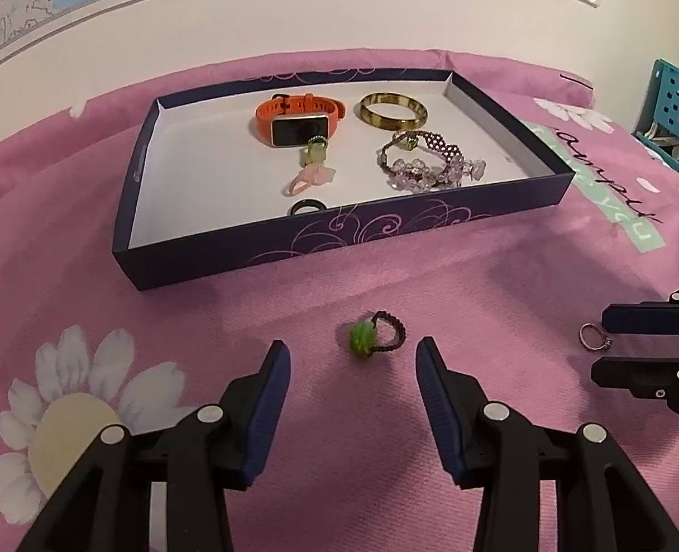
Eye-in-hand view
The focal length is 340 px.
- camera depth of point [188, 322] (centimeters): 15.4
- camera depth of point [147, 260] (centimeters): 14.9
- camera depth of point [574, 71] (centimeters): 42.3
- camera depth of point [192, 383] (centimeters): 13.4
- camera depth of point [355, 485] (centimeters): 11.0
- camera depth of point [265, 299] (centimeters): 16.4
